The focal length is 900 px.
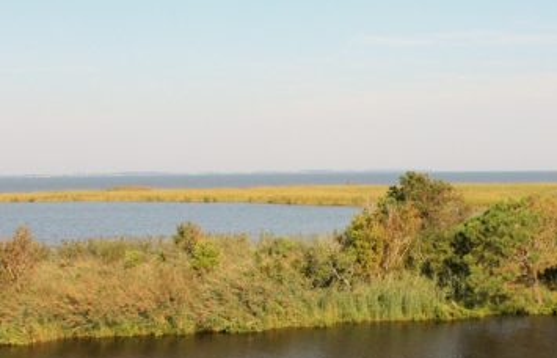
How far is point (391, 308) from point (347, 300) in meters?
2.32

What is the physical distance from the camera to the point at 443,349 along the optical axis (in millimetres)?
38663

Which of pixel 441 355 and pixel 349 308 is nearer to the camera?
pixel 441 355

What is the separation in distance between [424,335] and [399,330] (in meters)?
1.70

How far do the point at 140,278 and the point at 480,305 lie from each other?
17.9m

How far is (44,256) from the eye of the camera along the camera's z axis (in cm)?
5078

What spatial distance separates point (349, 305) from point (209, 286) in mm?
7125

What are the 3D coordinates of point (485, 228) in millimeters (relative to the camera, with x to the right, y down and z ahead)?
(10950, 2604, 46821)

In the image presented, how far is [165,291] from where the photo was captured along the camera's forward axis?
149 ft

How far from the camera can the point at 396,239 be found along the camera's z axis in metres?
49.5

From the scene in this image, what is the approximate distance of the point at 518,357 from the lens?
36.4 meters

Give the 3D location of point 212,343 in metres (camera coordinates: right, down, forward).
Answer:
(-3.04, 7.66, 42.22)

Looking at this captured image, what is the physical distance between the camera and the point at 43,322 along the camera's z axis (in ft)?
147

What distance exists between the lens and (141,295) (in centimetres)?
4491

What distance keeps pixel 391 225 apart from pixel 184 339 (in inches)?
529

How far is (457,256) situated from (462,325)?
5.14 meters

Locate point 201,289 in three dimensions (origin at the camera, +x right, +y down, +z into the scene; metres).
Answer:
(-3.78, 5.54, 45.37)

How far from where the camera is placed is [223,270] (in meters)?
46.7

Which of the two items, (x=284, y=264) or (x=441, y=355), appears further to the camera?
(x=284, y=264)

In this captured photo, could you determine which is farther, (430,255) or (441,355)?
(430,255)

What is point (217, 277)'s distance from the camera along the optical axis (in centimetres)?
4604
